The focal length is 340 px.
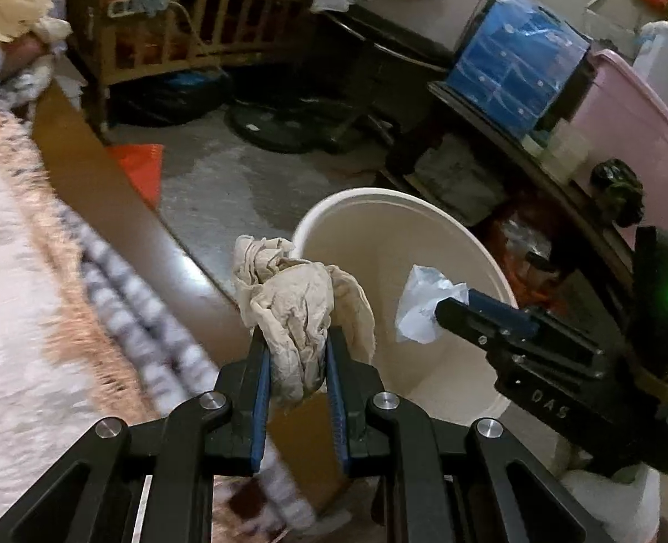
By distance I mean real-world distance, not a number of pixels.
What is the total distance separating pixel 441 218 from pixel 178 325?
315mm

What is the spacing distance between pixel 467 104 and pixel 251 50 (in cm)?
76.0

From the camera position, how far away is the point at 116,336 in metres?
0.165

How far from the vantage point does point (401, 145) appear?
3.317ft

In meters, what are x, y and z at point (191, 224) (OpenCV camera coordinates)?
(-0.359, -0.119, 0.810)

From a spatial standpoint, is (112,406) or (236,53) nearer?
(112,406)

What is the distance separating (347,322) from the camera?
0.456 ft

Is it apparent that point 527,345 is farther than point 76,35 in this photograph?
No

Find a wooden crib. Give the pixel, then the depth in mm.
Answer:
(190,4), 688 mm

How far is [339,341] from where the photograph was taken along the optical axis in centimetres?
11.2

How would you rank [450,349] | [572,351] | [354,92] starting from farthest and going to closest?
[354,92] > [450,349] > [572,351]

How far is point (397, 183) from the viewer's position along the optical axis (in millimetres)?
1064

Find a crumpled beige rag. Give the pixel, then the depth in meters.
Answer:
(302, 309), 0.118 meters

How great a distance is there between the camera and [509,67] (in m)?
0.696

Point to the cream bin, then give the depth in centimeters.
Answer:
(357, 209), 35.9 centimeters

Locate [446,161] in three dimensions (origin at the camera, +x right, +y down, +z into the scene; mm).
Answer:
(346, -325, 955)

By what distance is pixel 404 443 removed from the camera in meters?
0.067

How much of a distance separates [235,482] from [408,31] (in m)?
1.155

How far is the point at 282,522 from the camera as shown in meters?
0.161

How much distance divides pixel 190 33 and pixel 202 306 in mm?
979
